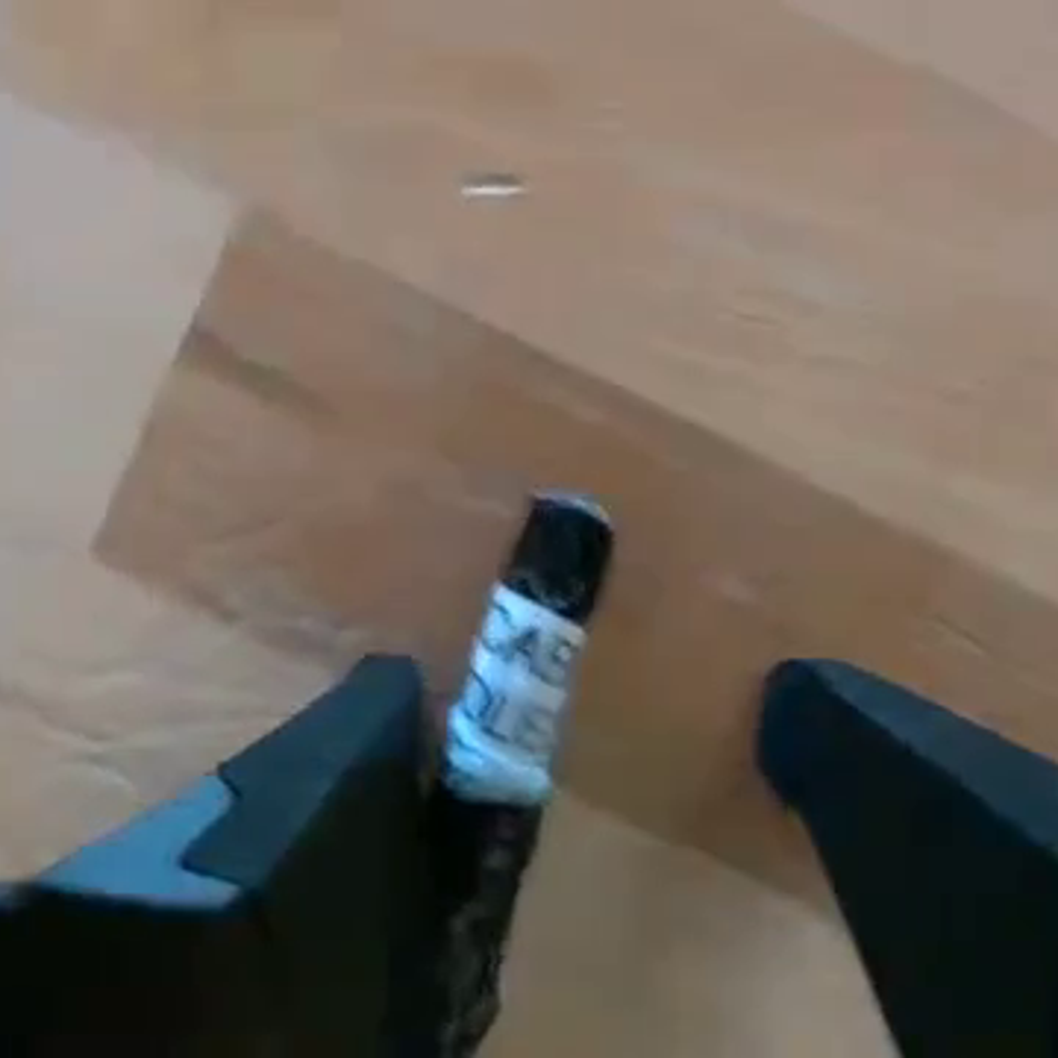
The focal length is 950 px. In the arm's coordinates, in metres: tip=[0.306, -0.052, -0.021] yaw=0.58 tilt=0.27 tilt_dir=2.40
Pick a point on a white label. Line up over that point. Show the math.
White label: pixel (506, 715)
Spot straight below the gripper: (623, 693)
Error right in the image ~ -0.013 m
Error up in the image ~ 0.000 m
Image right, in the arm's axes = (cos(yaw), sin(yaw)) = (cos(0.58), sin(0.58)) = (0.836, 0.548)
Image up, in the arm's axes = (-sin(yaw), cos(yaw)) = (-0.548, 0.836)
Move = error right * image right + error up * image up = -0.013 * (0.836, 0.548) + 0.000 * (-0.548, 0.836) = (-0.011, -0.007) m
Target = tip + move = (0.306, -0.052) + (-0.011, -0.007) = (0.295, -0.059) m
Length of the move = sqrt((-0.011)**2 + (-0.007)**2) = 0.013 m
Already lined up (within 0.02 m)? 0.013 < 0.02, so yes
